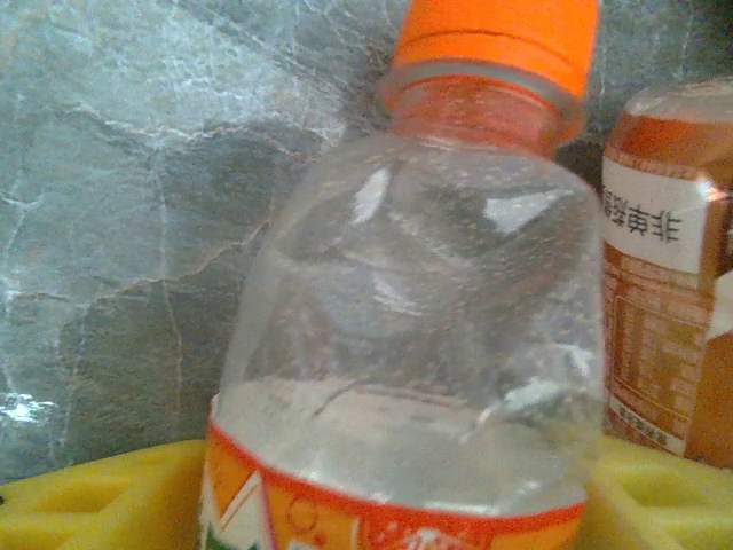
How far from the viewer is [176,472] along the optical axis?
0.075 m

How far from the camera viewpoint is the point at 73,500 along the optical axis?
0.233 ft

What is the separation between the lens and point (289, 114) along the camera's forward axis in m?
0.083

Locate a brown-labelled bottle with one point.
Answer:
[670,311]

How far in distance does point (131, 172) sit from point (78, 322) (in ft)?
0.094

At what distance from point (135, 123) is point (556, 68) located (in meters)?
0.069

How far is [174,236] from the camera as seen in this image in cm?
8.2

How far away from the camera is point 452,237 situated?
0.222 ft

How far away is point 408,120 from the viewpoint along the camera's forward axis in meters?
0.076

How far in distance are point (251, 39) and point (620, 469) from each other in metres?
0.093

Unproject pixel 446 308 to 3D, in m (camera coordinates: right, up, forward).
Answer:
(0.012, -0.005, 0.064)

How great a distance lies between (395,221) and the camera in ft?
0.225

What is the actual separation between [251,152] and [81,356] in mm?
49

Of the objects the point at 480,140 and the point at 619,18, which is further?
the point at 619,18

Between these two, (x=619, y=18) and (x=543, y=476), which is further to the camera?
(x=619, y=18)

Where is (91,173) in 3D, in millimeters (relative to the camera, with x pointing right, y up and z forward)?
(-46, 18, 77)

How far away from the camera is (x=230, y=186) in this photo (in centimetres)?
8.3
